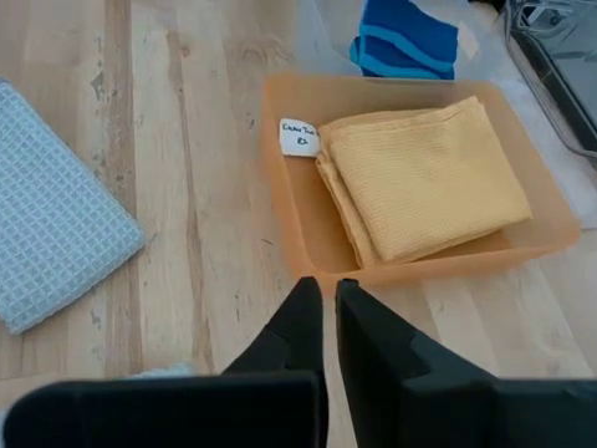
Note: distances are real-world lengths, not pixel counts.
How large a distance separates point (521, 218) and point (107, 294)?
14.00 inches

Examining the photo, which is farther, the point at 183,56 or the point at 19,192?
the point at 183,56

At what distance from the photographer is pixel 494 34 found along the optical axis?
59.6 cm

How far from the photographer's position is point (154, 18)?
43.4cm

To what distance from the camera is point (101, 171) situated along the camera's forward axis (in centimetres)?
33.3

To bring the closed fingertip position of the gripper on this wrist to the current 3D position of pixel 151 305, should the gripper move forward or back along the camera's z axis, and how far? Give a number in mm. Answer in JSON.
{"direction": "forward", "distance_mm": 184}

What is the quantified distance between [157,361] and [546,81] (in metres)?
0.61

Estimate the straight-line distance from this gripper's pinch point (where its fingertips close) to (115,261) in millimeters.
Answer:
229

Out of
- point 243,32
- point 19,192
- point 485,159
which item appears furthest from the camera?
point 243,32

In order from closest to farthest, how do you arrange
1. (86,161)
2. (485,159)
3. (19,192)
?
(19,192) → (86,161) → (485,159)

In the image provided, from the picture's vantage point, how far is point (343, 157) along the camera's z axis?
1.132 ft

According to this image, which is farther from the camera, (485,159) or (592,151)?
(592,151)

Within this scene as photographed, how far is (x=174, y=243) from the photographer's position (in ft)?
1.05

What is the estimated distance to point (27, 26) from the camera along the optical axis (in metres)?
0.39

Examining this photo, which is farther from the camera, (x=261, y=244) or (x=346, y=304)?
(x=261, y=244)

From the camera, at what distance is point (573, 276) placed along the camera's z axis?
16.12 inches

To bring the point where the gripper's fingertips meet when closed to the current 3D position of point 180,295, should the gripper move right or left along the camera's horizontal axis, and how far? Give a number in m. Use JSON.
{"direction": "left", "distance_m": 0.098}

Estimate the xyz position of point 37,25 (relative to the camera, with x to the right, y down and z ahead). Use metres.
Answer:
(-0.255, -0.194, 0.389)

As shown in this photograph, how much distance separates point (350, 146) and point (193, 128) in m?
0.15

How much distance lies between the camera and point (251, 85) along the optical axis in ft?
1.39

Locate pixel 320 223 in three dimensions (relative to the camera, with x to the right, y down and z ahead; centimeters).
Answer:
(1.9, -0.1, 36.2)

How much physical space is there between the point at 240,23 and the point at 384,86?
204 mm

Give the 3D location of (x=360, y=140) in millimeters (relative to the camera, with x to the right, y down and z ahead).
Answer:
(54, -74, 354)

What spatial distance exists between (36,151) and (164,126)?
10.8 centimetres

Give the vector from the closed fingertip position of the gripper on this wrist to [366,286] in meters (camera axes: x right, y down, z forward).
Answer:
(0.047, 0.035, 0.232)

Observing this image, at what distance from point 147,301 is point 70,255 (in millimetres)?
61

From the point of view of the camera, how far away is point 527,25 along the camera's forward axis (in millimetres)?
600
